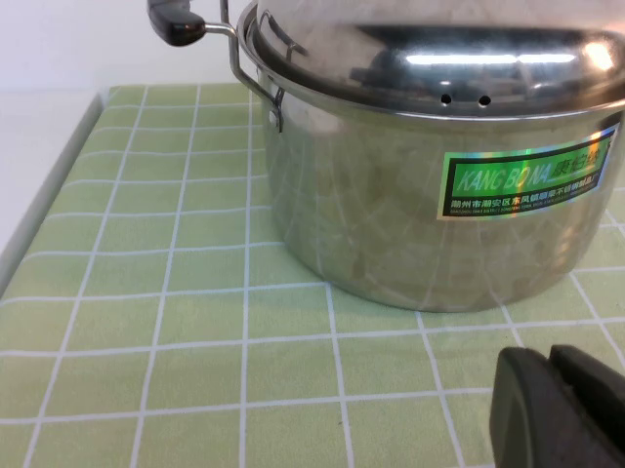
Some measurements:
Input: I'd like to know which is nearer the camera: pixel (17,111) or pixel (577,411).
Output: pixel (577,411)
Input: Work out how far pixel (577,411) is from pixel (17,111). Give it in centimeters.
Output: 56.6 cm
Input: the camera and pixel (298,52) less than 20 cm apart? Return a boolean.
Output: false
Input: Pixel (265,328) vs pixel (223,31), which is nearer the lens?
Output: pixel (223,31)
